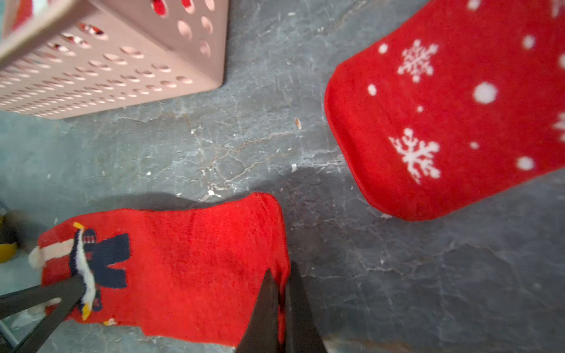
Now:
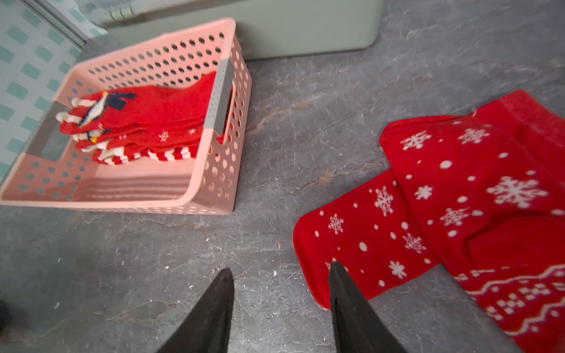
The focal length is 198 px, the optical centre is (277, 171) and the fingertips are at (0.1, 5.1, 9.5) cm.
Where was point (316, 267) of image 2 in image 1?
[369, 149]
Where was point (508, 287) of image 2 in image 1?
out of view
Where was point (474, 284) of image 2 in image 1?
out of view
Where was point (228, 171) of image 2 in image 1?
[204, 3]
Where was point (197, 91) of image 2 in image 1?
out of view
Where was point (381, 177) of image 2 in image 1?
out of view
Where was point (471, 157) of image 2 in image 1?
out of view
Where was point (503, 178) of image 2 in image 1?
out of view
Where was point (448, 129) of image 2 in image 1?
out of view
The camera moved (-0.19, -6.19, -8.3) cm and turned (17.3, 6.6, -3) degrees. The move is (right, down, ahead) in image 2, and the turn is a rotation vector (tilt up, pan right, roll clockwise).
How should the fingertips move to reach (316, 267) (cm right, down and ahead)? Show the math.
Same point in image 1: (369, 149)
Lens distortion: small, but non-square pixels can throw off triangulation
Estimated depth ≈ 18.7 cm
Right of the camera ≈ 3.6 cm
Down from the camera ≈ 8.5 cm
Offset = (right, down, depth) - fingertips = (3.6, 8.5, 18.7) - (0.1, 5.1, 9.5) = (3.5, 3.4, 9.2) cm
Would the fingertips close on that exact spot? no
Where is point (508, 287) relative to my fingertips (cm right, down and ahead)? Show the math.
Same point in image 1: out of view, so can't triangulate
Estimated depth ≈ 14.1 cm
Right of the camera ≈ 16.5 cm
Down from the camera ≈ 7.8 cm
Offset = (right, down, depth) - fingertips = (16.5, 7.8, 14.1) - (0.1, 5.1, 9.5) = (16.4, 2.7, 4.6) cm
Would the fingertips close on that exact spot? no
